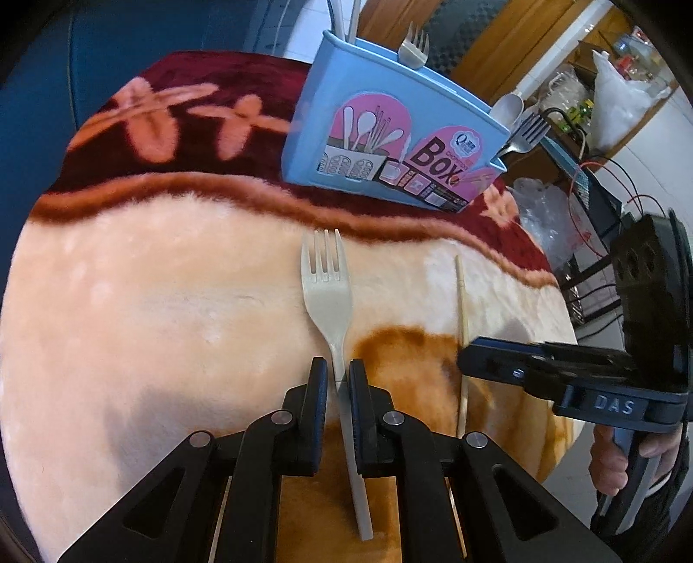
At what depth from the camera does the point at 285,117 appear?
0.207m

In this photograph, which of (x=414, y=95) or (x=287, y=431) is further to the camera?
(x=414, y=95)

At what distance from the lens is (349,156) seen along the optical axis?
161 millimetres

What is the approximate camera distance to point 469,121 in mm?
137

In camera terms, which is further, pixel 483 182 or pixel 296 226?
pixel 483 182

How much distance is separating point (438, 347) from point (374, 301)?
52 mm

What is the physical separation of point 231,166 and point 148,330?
0.415 ft

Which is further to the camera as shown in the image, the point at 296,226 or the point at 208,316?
the point at 296,226

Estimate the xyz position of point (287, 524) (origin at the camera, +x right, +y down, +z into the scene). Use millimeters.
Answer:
(-24, 105, 89)

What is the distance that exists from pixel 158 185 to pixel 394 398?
18.8 centimetres

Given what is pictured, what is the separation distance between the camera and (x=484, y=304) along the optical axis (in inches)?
7.80

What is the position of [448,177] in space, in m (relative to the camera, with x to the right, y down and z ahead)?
(0.088, -0.098, 0.191)

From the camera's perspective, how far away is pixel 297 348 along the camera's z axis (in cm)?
12.7

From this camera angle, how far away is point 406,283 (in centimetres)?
17.1

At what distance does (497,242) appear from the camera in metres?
0.253

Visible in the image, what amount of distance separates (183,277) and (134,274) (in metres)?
0.028

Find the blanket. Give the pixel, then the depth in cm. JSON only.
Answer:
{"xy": [151, 303], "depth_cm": 10.6}

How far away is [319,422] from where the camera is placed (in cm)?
8.0

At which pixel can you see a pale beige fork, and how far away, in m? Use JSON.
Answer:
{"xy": [327, 299], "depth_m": 0.136}

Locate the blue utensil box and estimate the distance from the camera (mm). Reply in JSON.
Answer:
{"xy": [390, 143], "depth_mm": 153}
